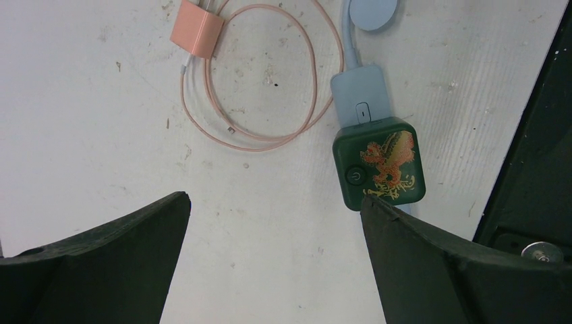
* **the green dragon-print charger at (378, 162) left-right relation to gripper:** right
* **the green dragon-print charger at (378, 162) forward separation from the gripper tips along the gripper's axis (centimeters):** 4.7
